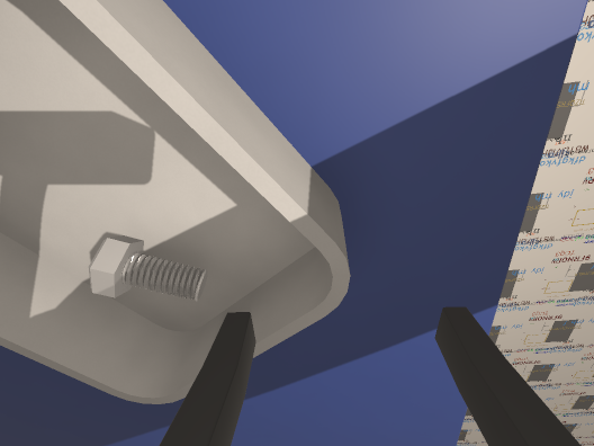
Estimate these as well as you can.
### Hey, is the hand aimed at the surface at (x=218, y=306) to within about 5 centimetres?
No.

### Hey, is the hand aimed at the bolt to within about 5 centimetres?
No.

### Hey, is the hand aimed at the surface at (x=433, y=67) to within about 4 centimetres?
No.

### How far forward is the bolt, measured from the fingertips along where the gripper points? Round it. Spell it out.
Six centimetres.

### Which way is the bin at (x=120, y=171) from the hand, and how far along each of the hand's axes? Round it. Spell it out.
Left by eleven centimetres, up by three centimetres, forward by eight centimetres.

